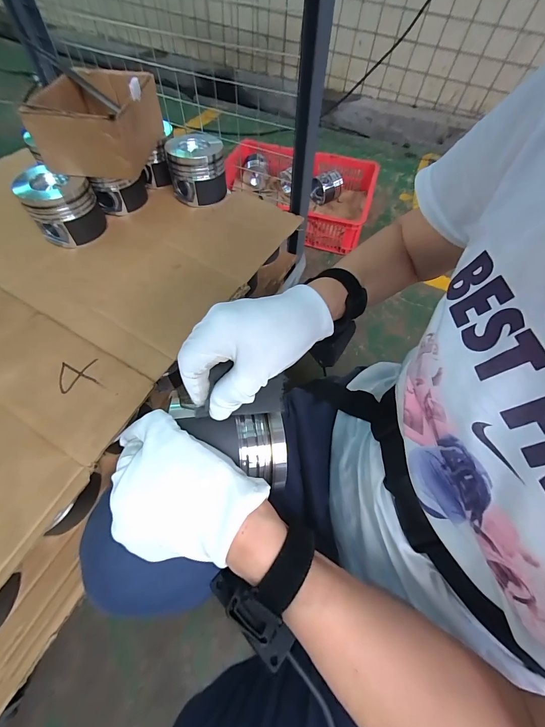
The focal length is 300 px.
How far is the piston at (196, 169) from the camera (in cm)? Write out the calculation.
Edges: (196, 132), (196, 206)
Actual size ~ 15.2 cm
Apparent size = 206 - 132 = 74 px
Depth = focal length * actual size / apparent size = 300 * 15.2 / 74 = 61.6 cm
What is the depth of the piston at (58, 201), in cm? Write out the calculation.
Edges: (34, 165), (92, 241)
Actual size ~ 17.0 cm
Apparent size = sqrt((92 - 34)**2 + (241 - 165)**2) = 96 px
Depth = focal length * actual size / apparent size = 300 * 17.0 / 96 = 53.1 cm
